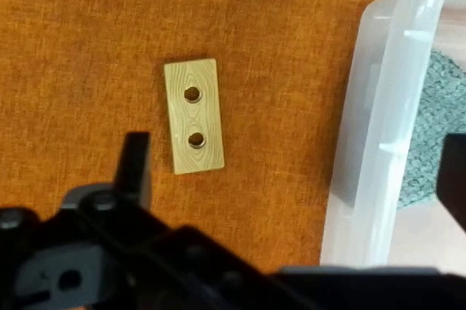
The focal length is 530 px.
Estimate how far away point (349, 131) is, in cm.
40.8
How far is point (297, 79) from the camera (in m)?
0.431
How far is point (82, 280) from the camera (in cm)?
11.5
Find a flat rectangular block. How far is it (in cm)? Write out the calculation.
Position in the image: (194, 118)
Opposite edges: (189, 60), (200, 171)
Size in pixels = √((200 - 189)² + (171 - 60)²) = 112 px
True size ≈ 9.1 cm
Depth = focal length · true size / size in pixels = 530 · 9.1 / 112 = 43.1 cm
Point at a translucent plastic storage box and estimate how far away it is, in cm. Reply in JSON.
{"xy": [397, 121], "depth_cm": 29.9}
